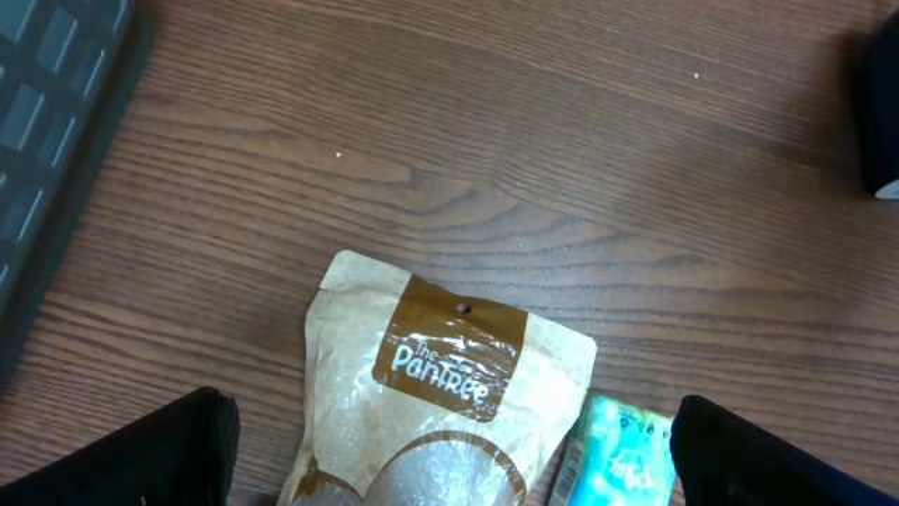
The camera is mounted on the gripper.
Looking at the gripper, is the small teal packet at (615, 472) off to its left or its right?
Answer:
My answer: right.
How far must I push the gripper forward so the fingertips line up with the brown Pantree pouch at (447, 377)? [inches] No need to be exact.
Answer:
4 inches ahead.
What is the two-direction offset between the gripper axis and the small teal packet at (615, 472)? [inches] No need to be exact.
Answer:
It's 3 inches right and 5 inches down in the gripper's frame.
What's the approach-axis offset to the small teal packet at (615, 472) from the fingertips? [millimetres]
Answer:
87 millimetres forward.
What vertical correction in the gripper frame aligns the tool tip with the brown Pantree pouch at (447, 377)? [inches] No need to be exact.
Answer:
Shift 3 inches down.
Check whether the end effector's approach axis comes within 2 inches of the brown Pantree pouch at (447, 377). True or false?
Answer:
False.
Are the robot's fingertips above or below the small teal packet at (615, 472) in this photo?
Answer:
In the photo, the robot's fingertips are above the small teal packet at (615, 472).
